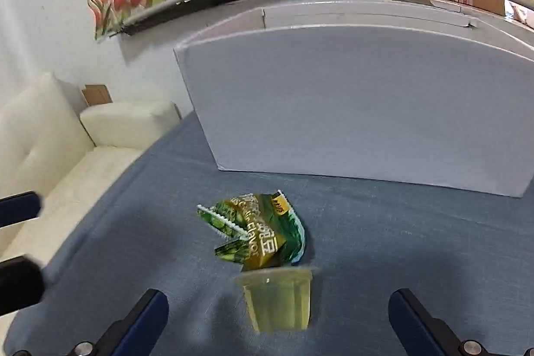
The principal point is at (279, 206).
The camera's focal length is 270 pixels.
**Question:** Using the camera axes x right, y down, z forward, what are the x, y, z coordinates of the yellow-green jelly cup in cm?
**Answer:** [0.2, 4.2, 12.8]

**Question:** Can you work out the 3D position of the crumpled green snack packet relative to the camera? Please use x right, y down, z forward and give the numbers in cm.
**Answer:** [-0.8, 1.1, 14.7]

